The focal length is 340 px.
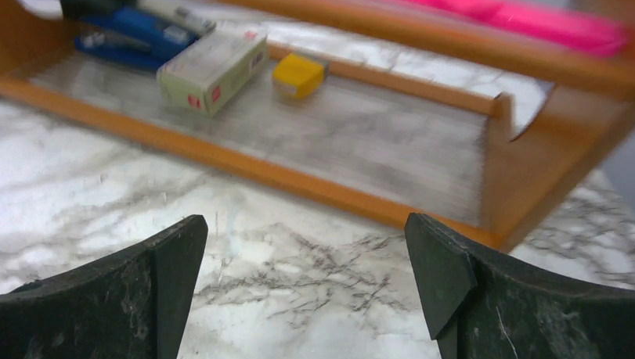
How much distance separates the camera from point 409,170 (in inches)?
12.11

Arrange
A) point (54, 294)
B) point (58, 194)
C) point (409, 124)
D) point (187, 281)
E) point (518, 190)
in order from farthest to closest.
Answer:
1. point (409, 124)
2. point (58, 194)
3. point (518, 190)
4. point (187, 281)
5. point (54, 294)

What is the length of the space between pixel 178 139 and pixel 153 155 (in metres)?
0.037

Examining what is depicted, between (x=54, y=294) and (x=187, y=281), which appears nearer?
(x=54, y=294)

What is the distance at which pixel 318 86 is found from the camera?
1.252 feet

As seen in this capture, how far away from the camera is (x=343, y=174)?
301mm

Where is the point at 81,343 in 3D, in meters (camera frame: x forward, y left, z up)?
(0.071, 0.050, -0.035)

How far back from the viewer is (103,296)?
79mm

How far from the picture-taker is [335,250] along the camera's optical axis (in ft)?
0.830

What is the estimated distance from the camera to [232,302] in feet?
0.735

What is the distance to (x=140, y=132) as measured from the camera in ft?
0.949

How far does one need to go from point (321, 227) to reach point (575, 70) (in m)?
0.185

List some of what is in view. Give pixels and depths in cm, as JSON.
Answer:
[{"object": "yellow block", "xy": [300, 73], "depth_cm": 33.9}, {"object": "pale box", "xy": [214, 67], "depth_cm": 31.2}, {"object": "pink strip", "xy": [551, 20], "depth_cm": 16.0}]

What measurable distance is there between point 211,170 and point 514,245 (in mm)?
238

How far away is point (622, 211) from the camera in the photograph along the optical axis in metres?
0.293

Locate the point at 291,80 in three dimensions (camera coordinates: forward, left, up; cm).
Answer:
(33.5, 2.6, 9.8)

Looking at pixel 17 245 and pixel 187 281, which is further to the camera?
pixel 17 245

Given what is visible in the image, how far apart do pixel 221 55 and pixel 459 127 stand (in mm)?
249
